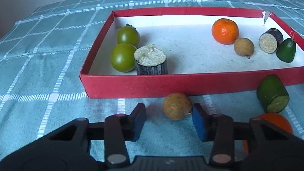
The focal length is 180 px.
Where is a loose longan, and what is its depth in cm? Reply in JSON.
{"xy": [176, 106], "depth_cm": 15.2}
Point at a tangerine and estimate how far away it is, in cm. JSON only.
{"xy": [225, 31], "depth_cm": 25.4}
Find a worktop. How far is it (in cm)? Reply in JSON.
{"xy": [43, 65], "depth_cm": 22.6}
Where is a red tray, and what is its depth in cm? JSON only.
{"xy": [199, 82], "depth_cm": 17.0}
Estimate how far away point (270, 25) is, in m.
0.322
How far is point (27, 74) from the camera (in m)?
0.209
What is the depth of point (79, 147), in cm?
6.3
